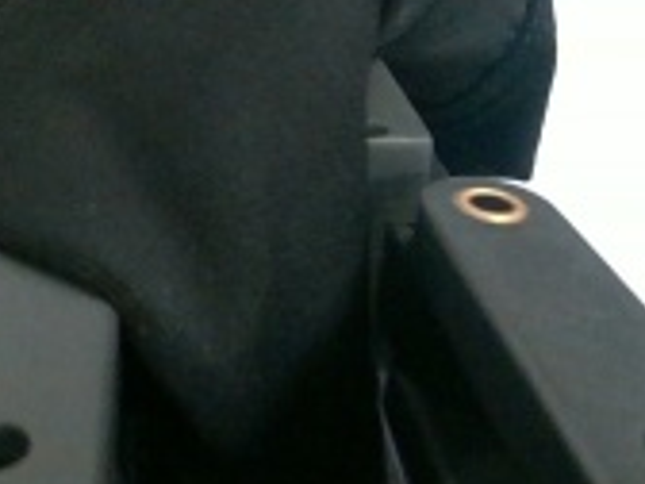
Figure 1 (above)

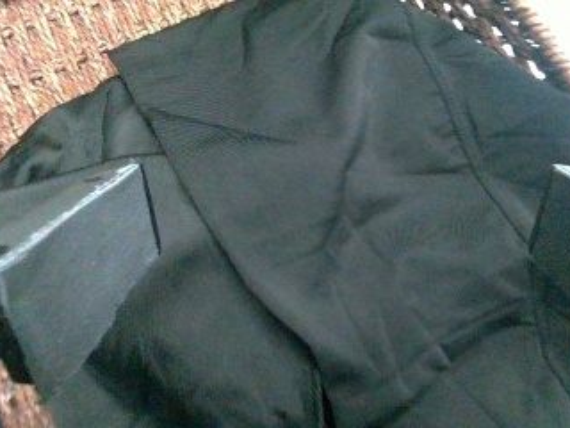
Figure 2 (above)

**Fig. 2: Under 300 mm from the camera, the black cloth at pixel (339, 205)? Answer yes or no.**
Yes

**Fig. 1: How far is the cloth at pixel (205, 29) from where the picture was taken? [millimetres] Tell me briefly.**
Around 85 mm.

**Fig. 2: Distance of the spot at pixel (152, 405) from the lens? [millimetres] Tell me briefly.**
126 mm.

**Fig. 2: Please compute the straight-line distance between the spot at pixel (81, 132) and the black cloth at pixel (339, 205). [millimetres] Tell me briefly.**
Around 102 mm, point to point.

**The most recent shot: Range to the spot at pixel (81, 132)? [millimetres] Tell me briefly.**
Around 153 mm.

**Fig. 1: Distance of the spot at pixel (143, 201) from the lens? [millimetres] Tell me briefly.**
77 mm or so.

